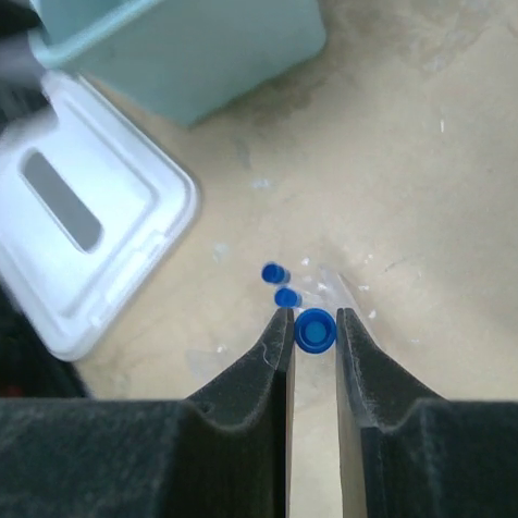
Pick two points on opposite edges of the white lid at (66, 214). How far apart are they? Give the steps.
Actual size ≈ 21.0 cm
Edge pixels: (9, 288), (135, 128)
Size in pixels = √((135 − 9)² + (288 − 128)²) = 204 px
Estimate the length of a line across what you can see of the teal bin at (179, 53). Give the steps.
Actual size ≈ 20.3 cm
Edge pixels: (40, 62), (298, 62)
Size in pixels = 298 − 40 = 258 px
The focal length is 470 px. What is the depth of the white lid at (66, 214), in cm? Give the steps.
Depth = focal length × actual size / size in pixels = 470 × 21.0 / 204 = 48.4 cm
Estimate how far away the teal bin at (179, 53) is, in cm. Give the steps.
Depth = focal length × actual size / size in pixels = 470 × 20.3 / 258 = 37.0 cm
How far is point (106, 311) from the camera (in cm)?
43.5
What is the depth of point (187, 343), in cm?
40.9
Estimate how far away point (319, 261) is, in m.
0.380
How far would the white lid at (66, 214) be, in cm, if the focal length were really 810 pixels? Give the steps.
Depth = focal length × actual size / size in pixels = 810 × 21.0 / 204 = 83.4 cm
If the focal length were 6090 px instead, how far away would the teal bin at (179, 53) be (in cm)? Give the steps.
Depth = focal length × actual size / size in pixels = 6090 × 20.3 / 258 = 479.2 cm
